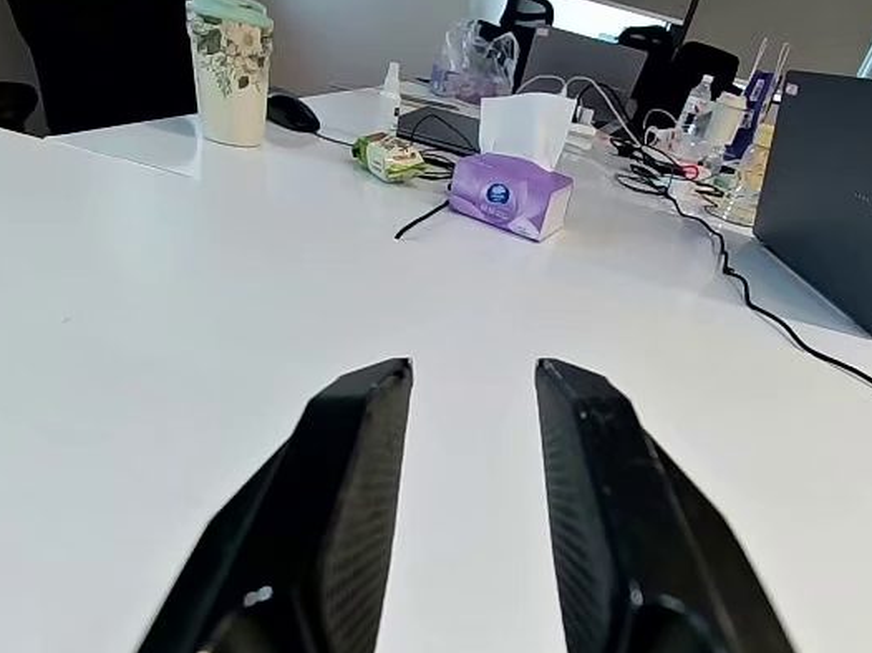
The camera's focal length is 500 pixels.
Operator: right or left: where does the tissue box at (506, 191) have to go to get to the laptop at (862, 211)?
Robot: Right.
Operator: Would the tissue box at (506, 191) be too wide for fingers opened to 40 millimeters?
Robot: Yes.
